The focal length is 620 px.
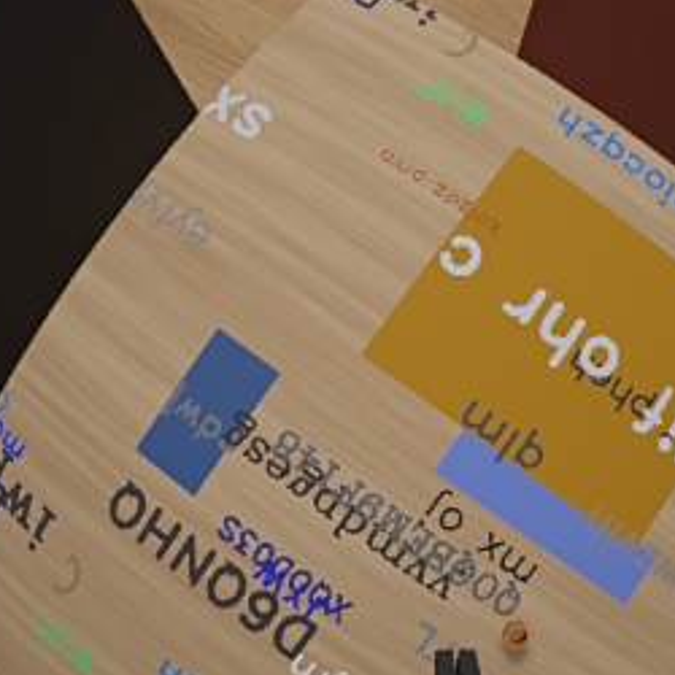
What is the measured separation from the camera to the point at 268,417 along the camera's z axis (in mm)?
233

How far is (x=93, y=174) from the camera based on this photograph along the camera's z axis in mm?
632

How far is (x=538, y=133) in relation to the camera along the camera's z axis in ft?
0.79

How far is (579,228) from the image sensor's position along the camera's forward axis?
233mm

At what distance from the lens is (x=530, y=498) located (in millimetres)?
218

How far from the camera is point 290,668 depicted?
0.709 ft

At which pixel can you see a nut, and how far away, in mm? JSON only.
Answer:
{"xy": [511, 627], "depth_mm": 206}

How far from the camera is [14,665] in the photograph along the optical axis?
0.745ft

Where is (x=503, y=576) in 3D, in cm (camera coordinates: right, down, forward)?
(6.1, 8.9, 21.4)

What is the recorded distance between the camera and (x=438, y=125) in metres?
0.24

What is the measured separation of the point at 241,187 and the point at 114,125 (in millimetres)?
446

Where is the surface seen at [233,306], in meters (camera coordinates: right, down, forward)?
(-0.041, -0.012, 0.241)
